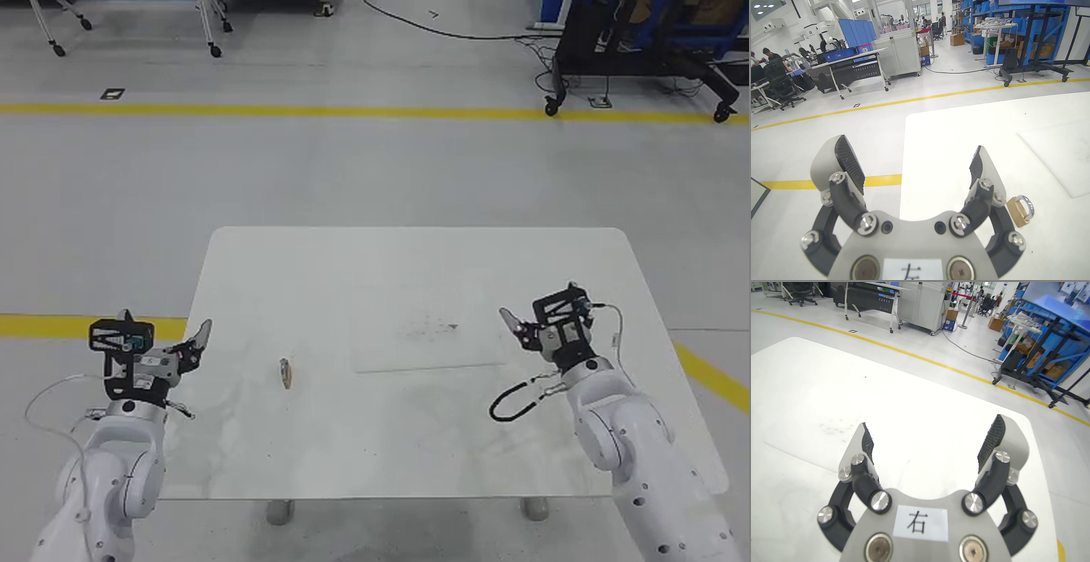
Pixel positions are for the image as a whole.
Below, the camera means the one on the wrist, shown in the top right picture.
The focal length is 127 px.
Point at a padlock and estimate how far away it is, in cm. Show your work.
Position in the image: (1020, 211)
Endpoints: (1015, 197), (1028, 223)
Span in the image = sqrt((1028 - 1015)^2 + (223 - 197)^2) = 29 px
True span: about 4.5 cm
Depth = focal length * true span / span in the image = 127 * 4.5 / 29 = 19.7 cm
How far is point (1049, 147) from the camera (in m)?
0.307
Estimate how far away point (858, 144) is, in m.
1.490
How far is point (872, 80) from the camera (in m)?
3.024
